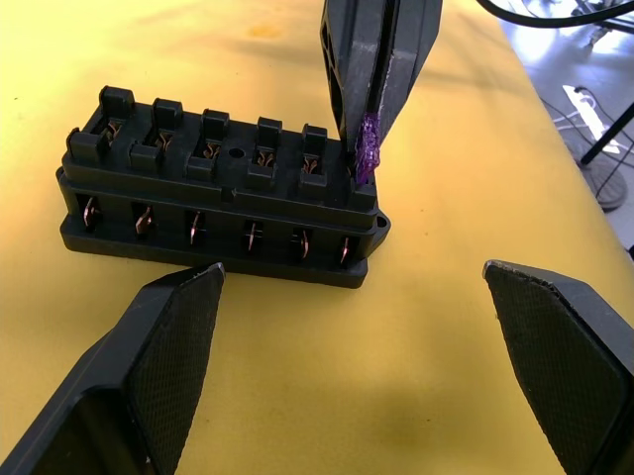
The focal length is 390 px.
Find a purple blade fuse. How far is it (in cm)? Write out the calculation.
Location: (369, 142)
Edge pixels: (368, 113), (368, 178)
Span in pixels = 178 - 113 = 65 px
Real span ≈ 1.9 cm
Depth = focal length · real span / span in pixels = 390 · 1.9 / 65 = 11.4 cm
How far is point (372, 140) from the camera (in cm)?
11.1
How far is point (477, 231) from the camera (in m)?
0.15
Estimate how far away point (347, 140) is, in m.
0.12
